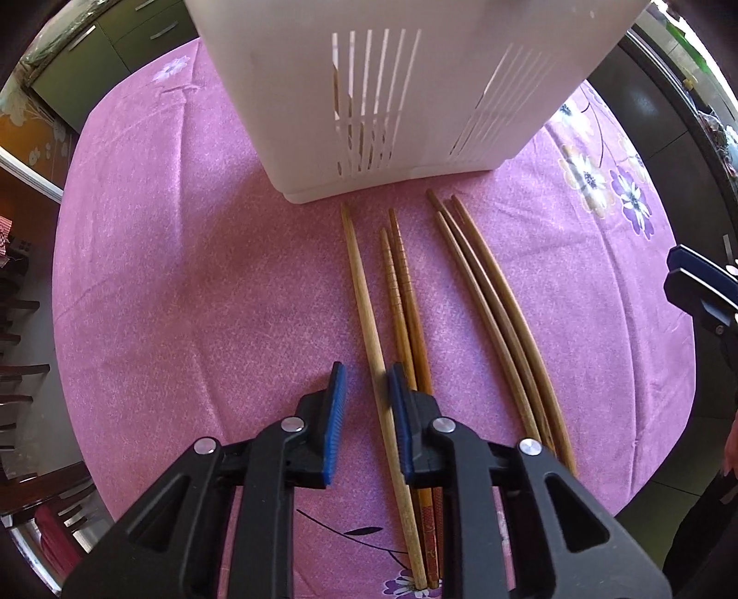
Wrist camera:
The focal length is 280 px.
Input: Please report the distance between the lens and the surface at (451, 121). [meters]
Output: ~0.092 m
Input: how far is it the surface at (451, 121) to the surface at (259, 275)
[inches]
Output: ~4.4 in
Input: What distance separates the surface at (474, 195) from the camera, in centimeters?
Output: ~14.5 cm
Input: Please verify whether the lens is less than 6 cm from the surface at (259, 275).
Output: no
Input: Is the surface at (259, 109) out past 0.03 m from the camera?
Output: yes
